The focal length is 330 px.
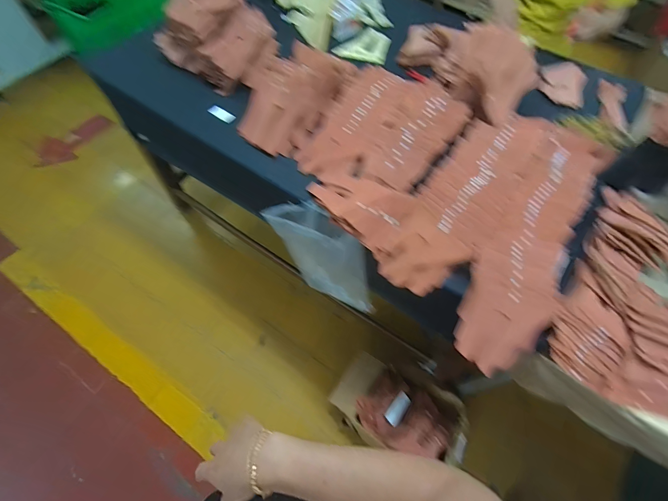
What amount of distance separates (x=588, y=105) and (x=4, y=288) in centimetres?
227.4

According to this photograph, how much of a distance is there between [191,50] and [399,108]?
2.034 feet

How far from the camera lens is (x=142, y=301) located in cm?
153.6

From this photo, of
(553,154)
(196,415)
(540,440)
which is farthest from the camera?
(196,415)

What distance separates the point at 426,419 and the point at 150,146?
1345 millimetres

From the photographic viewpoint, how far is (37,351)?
4.476 ft

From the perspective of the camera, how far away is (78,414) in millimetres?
1304

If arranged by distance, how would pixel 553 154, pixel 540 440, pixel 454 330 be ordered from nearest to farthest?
pixel 454 330 → pixel 553 154 → pixel 540 440

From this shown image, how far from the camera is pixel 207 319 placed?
4.891 feet

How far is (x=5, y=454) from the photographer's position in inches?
48.68

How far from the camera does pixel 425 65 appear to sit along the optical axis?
99.9 centimetres

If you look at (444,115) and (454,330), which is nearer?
(454,330)

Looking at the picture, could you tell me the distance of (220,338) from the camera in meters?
1.452

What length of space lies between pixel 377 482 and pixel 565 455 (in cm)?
107.9

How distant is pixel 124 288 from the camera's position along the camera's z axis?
154.0 centimetres

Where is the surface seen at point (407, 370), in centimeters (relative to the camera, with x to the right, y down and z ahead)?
(27.2, 44.4, 122.1)

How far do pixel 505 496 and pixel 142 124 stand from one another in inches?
69.48

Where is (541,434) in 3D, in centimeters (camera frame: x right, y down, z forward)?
(68.9, 61.1, 110.0)

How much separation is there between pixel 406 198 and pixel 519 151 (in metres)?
0.329

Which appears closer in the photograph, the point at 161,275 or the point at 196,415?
the point at 196,415

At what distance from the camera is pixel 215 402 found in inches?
53.81

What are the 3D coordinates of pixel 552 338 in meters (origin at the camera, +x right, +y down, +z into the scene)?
(0.416, 0.168, 0.629)

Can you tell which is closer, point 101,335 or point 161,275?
point 101,335
